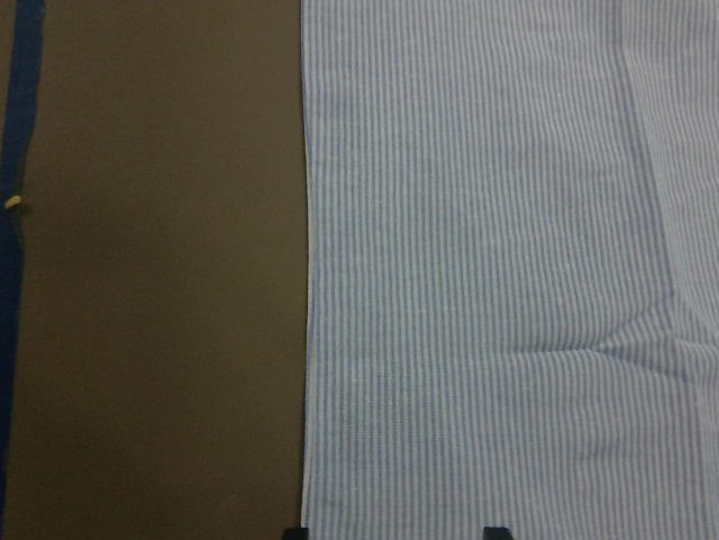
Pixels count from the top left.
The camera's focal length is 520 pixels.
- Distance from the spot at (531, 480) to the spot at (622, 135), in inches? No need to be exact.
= 5
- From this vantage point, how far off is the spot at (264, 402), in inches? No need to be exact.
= 7
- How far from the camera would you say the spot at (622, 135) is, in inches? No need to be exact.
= 8
